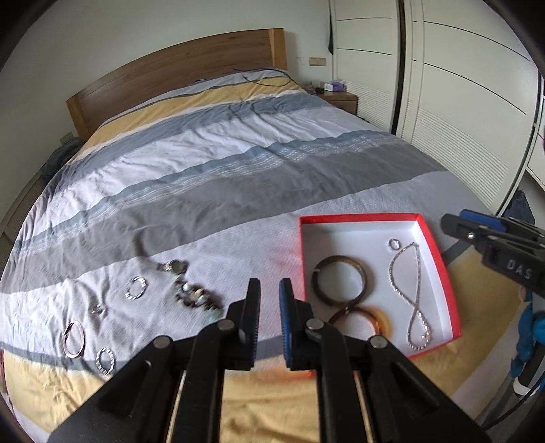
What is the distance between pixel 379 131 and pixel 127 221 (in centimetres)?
77.6

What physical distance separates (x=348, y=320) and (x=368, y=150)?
44.1 centimetres

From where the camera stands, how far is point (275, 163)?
46.1 centimetres

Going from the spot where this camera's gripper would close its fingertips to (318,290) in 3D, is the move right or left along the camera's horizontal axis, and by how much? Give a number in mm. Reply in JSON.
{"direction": "right", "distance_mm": 61}

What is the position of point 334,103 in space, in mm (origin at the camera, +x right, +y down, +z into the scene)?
(512, -992, 1380)

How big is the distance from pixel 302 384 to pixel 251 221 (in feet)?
0.83

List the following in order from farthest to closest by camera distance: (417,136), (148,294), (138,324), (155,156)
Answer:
(417,136)
(155,156)
(148,294)
(138,324)

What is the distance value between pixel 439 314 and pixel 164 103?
1.49 meters

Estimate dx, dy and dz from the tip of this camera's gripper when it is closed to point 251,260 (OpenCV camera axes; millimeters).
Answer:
(-26, 9, 166)

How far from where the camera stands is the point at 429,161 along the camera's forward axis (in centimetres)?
44.4

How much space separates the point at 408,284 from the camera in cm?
24.4

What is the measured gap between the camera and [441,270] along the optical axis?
0.712 feet

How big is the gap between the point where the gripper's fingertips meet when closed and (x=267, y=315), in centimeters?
13.2

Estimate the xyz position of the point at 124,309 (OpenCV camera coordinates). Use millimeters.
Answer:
(-225, 125, 251)

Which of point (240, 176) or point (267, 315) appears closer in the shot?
point (267, 315)

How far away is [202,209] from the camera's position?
0.38 meters

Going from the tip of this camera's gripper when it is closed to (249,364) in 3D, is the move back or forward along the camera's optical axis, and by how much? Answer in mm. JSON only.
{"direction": "back", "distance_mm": 67}

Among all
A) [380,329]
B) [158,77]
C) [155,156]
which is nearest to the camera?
[380,329]

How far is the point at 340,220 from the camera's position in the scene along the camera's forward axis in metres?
0.29

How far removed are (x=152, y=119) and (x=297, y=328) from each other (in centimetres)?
131.1

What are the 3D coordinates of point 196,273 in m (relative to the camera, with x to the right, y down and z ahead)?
(-0.108, 0.064, 0.291)

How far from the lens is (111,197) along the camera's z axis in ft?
1.51

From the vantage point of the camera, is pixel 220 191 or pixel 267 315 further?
pixel 220 191

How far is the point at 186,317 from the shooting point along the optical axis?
246 mm

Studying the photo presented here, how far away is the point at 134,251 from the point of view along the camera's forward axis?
1.055ft

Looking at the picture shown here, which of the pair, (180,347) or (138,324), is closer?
(180,347)

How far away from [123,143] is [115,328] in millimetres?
964
